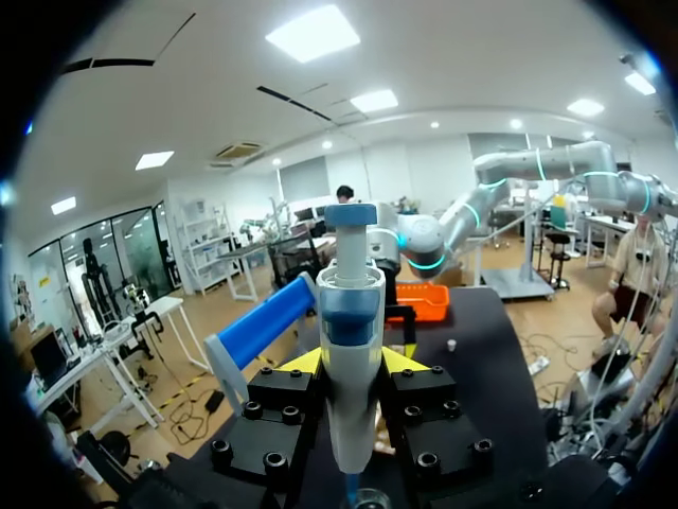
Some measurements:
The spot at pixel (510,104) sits 230 centimeters from the camera.
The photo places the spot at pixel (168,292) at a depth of 442 centimeters.
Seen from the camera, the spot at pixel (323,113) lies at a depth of 297 centimeters.
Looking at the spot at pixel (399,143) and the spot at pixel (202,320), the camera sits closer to the spot at pixel (202,320).
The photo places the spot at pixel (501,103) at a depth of 234 centimeters.
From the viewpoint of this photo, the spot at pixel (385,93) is 237 centimeters away.
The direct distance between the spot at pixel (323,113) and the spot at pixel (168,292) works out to 544 centimeters.
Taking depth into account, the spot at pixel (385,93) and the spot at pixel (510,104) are 226 centimeters apart.
